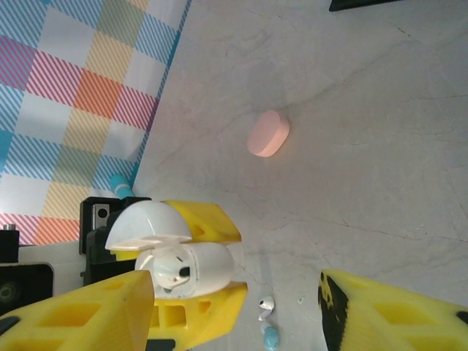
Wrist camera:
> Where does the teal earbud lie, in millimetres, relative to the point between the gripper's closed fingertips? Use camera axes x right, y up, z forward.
(42, -135, 207)
